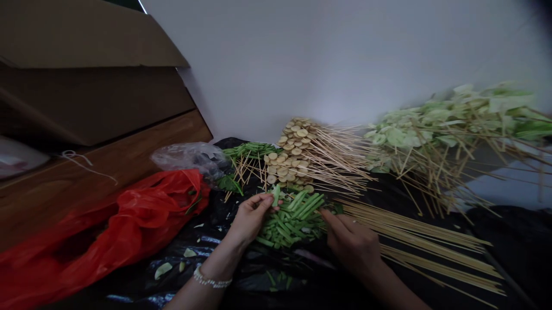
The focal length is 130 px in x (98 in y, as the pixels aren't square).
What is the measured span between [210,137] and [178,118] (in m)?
0.21

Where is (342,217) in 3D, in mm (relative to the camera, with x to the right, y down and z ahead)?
(108, 142, 238)

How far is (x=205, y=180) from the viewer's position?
1.488ft

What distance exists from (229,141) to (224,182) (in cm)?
29.3

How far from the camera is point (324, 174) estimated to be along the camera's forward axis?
38.2 centimetres

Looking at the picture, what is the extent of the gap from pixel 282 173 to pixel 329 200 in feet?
0.56

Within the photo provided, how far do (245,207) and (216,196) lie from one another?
17.7cm

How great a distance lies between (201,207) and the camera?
34.9cm

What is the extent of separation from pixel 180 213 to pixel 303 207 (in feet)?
0.94

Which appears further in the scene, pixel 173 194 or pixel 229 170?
pixel 229 170

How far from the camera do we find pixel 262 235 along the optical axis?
30.1 centimetres

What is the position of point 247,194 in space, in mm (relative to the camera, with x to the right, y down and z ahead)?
(-101, 150, 405)

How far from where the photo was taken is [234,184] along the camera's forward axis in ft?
1.33

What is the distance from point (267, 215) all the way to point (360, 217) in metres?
0.24

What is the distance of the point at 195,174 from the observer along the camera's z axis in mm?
368

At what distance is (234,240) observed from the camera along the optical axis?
23.0 centimetres

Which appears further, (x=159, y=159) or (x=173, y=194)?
(x=159, y=159)

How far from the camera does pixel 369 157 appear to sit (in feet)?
1.62

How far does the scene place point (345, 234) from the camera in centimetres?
20.5

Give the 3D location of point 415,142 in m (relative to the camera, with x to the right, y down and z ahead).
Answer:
(0.369, -0.054, 0.369)
